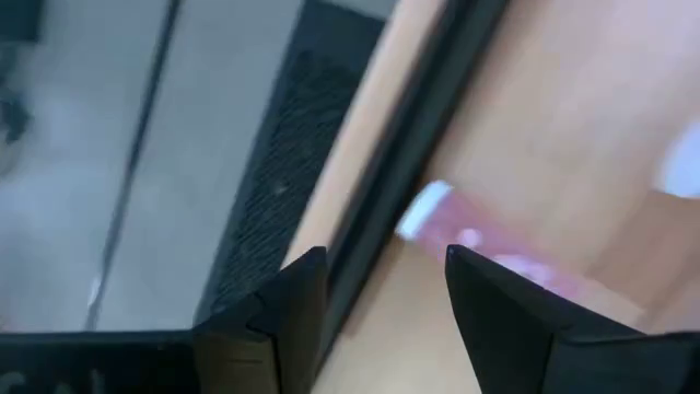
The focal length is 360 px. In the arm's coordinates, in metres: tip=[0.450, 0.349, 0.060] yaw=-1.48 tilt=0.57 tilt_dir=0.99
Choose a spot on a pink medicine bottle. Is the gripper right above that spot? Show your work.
Pink medicine bottle: pixel (459, 232)
Spot straight below the gripper: (429, 243)
Error right in the image ≈ 0.012 m
Error up in the image ≈ 0.005 m
Image right, in the arm's axes = (cos(yaw), sin(yaw)) = (cos(-1.48), sin(-1.48)) = (0.091, -0.996)
Image up, in the arm's axes = (-sin(yaw), cos(yaw)) = (0.996, 0.091)
Move = error right · image right + error up · image up = 0.012 · (0.091, -0.996) + 0.005 · (0.996, 0.091) = (0.006, -0.011) m
Target = tip + move = (0.450, 0.349) + (0.006, -0.011) = (0.456, 0.338) m
Distance to move = √(0.006² + (-0.011)²) = 0.013 m
Lined up (within 0.02 m)? 0.013 < 0.02, so yes
